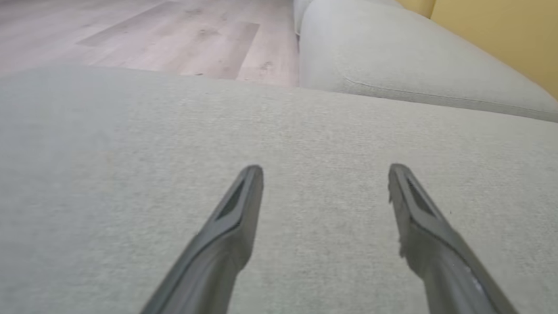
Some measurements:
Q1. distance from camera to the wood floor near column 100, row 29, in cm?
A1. Approximately 170.5 centimeters

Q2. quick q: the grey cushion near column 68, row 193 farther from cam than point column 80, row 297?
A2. Yep

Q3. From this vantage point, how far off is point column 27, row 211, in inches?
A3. Approximately 8.2 inches

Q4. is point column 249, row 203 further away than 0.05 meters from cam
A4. Yep

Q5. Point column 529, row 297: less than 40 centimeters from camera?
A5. Yep

